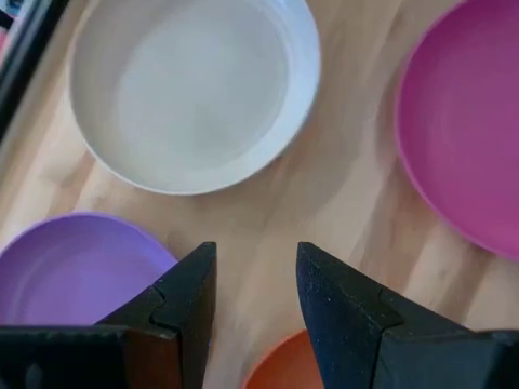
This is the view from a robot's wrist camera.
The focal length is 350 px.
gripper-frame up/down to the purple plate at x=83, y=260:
Down by 9.4 cm.
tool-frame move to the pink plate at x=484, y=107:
Right by 17.6 cm, then up by 3.1 cm, then forward by 16.4 cm.
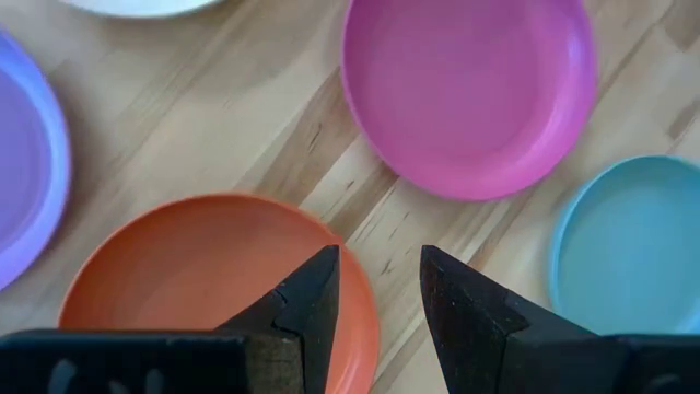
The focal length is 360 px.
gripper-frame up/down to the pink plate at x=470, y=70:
Up by 5.6 cm.
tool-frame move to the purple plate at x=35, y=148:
Left by 21.2 cm, then up by 1.0 cm, then forward by 12.4 cm.
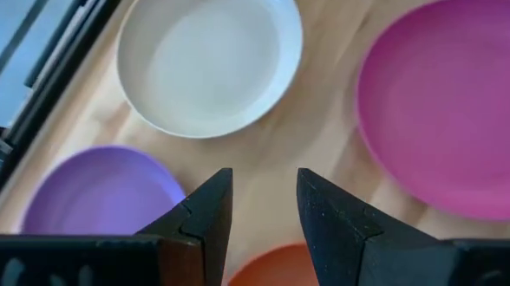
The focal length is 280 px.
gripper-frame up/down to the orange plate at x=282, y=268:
Down by 14.6 cm.
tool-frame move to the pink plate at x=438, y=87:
Right by 17.4 cm, then up by 0.6 cm, then forward by 16.7 cm.
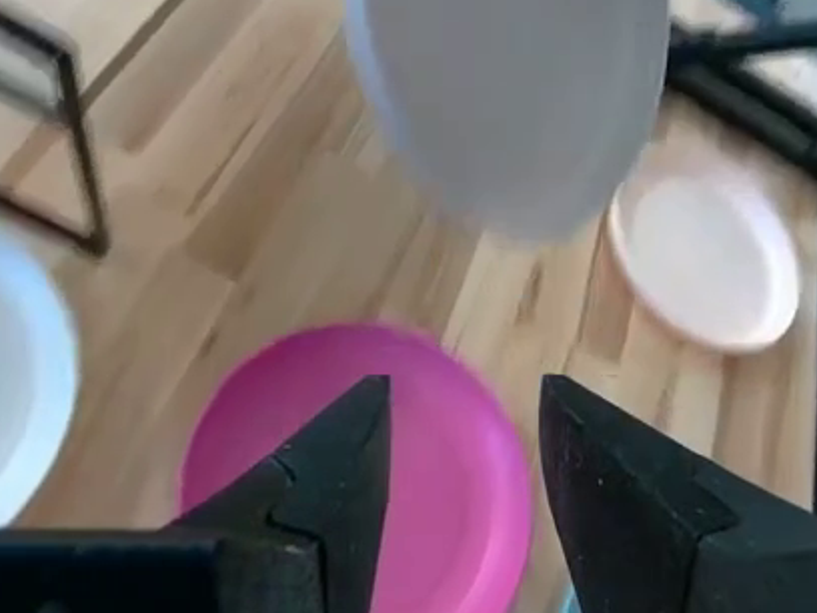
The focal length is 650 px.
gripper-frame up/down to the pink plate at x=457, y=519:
Down by 20.2 cm.
